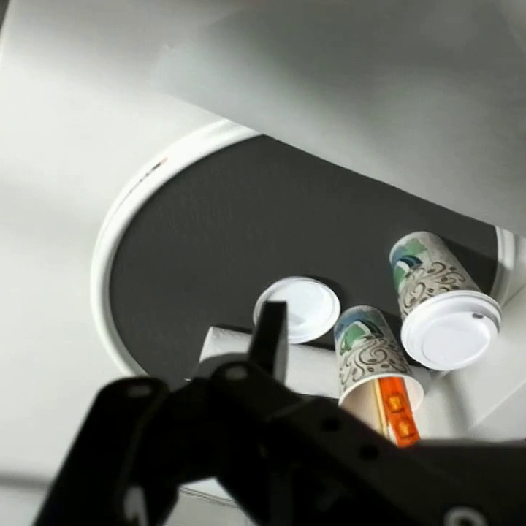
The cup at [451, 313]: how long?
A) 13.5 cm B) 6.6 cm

A

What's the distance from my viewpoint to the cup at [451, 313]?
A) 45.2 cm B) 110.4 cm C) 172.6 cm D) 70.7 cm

A

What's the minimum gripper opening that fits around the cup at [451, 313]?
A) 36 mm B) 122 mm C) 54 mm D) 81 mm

D

